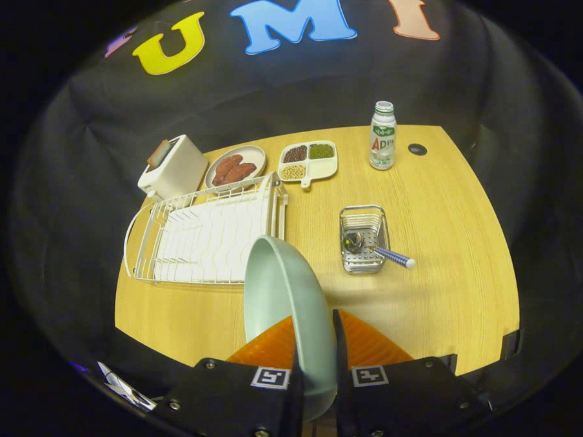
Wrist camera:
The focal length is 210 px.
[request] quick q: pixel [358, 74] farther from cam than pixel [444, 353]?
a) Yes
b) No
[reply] a
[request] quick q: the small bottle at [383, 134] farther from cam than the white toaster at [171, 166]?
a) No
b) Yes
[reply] a
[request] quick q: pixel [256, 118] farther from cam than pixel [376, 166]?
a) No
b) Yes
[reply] b
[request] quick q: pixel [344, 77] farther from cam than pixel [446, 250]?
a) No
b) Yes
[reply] b
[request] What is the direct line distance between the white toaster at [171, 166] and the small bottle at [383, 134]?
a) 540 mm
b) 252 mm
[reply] a
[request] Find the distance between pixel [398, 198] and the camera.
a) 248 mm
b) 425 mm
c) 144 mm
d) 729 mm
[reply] b
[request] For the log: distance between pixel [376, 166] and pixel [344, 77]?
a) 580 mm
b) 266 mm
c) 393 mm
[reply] c
